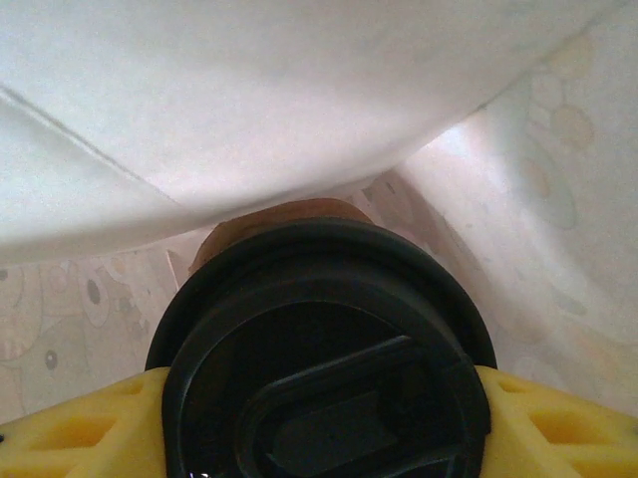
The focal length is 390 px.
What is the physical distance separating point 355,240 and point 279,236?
0.016 meters

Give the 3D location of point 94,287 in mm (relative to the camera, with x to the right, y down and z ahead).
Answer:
(-131, 26, 227)

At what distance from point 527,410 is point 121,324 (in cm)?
22.1

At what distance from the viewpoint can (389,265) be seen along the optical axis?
0.287 ft

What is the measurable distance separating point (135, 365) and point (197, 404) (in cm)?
17.7

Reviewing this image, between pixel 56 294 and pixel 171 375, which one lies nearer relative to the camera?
pixel 171 375

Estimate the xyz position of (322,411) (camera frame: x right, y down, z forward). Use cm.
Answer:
(0.1, 3.4, 7.9)

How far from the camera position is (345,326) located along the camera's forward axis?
7.8cm

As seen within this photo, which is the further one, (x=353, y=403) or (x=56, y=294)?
(x=56, y=294)

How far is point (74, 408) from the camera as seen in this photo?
73 mm

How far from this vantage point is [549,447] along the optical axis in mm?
61

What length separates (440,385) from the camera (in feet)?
0.248

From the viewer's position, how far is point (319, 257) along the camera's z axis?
3.29 inches

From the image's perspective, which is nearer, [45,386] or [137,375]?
[137,375]

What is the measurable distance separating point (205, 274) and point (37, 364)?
206 mm

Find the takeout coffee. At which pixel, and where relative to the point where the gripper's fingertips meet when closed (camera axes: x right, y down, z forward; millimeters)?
(319, 339), offset (-1, -16, -15)

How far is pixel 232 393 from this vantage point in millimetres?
79

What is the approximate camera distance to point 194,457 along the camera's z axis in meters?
0.080
